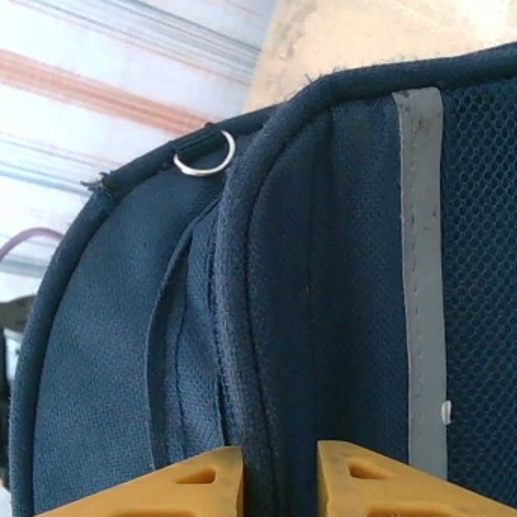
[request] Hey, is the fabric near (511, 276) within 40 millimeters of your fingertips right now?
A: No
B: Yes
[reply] A: No
